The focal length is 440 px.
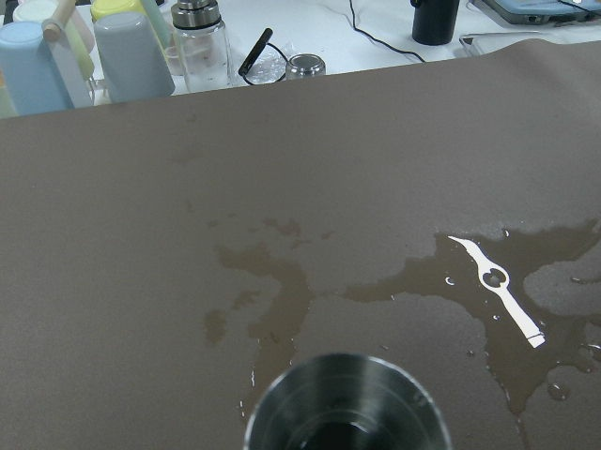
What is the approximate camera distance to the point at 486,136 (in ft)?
1.250

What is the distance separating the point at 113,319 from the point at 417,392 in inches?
8.31

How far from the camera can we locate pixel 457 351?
0.241m

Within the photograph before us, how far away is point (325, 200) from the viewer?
1.090ft

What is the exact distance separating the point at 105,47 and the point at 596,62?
0.520 meters

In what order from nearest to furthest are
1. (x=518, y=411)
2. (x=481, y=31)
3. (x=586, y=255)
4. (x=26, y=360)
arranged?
(x=518, y=411)
(x=26, y=360)
(x=586, y=255)
(x=481, y=31)

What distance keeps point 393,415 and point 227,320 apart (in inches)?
6.17

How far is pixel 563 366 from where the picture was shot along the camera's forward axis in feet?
0.762

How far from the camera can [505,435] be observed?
0.686 ft

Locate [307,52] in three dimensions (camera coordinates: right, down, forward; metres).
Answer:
(0.011, -0.307, 0.762)

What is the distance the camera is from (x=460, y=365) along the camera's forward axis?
23.5 cm

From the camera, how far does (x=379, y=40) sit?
2.562 feet

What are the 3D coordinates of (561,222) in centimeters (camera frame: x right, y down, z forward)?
(18.2, -0.3, 30.6)

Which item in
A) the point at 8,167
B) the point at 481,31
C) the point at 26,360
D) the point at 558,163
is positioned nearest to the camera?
the point at 26,360

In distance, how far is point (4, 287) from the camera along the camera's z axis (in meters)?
0.285

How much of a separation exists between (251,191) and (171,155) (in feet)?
0.296

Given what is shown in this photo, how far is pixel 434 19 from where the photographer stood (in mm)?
731

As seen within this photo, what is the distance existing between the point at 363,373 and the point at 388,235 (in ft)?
0.634

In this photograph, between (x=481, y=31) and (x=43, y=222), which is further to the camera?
(x=481, y=31)

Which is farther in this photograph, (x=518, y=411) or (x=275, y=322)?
(x=275, y=322)

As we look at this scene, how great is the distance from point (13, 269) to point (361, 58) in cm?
61.6

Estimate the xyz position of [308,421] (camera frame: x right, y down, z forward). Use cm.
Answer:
(0.2, 5.7, 12.7)

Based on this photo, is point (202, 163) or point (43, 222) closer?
point (43, 222)
